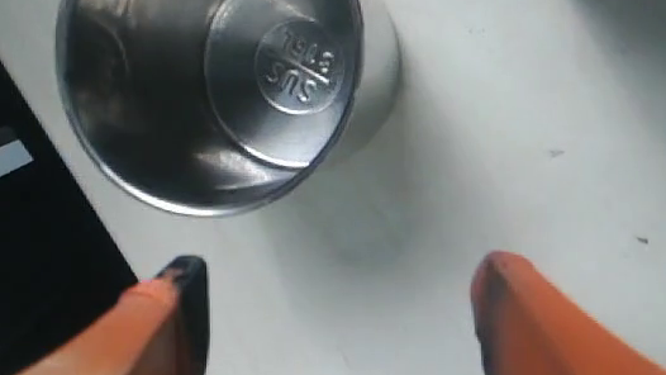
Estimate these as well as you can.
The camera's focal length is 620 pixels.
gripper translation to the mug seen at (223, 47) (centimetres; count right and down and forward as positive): [-4.2, -2.6, 11.0]
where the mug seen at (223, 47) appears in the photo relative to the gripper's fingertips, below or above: above
